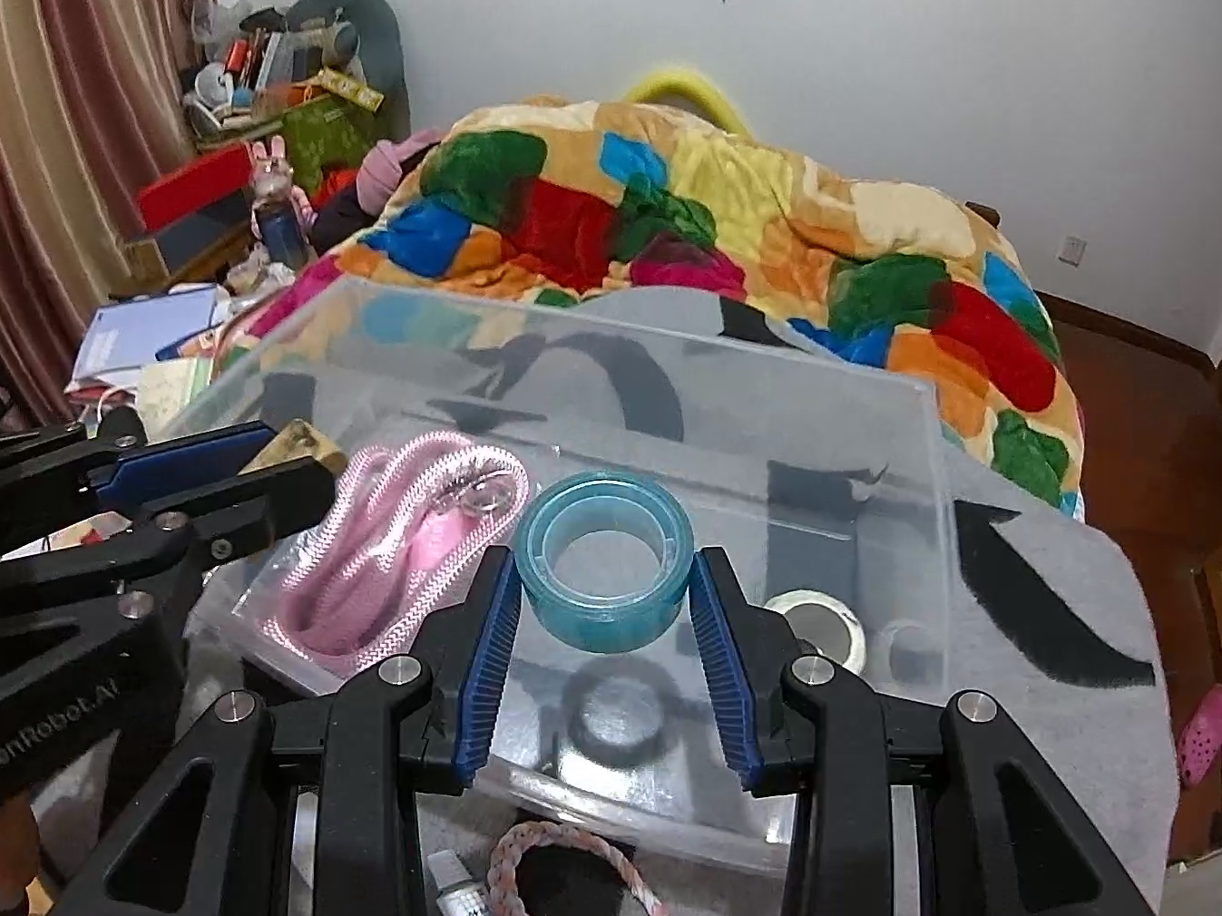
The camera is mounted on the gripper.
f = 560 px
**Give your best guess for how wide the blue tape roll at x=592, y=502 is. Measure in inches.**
about 1.5 inches

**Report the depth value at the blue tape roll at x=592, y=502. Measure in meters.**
about 0.128 meters

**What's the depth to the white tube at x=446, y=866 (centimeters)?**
about 12.6 centimeters

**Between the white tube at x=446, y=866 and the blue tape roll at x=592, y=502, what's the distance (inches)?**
about 4.9 inches

